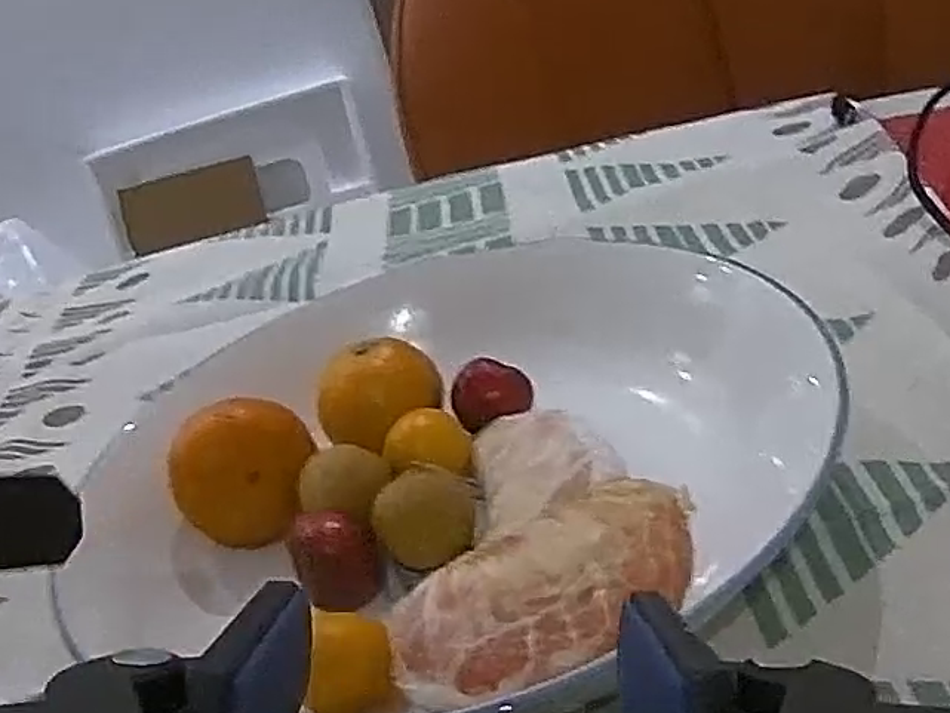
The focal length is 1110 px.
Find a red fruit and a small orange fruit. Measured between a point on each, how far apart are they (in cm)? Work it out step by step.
Red fruit: at (488, 392), depth ≈ 31.5 cm
Small orange fruit: at (233, 466), depth ≈ 29.7 cm
Gap across the image ≈ 7.3 cm
Depth gap = 31.5 - 29.7 = 1.8 cm
Straight-line distance = √(gap across the image² + depth gap²) = √(7.3² + 1.8²) = 7.5 cm
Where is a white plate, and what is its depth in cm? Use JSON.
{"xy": [710, 378], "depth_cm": 29.1}
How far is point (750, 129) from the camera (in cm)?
50.6
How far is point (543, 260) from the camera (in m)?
0.34
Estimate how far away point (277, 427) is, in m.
0.30
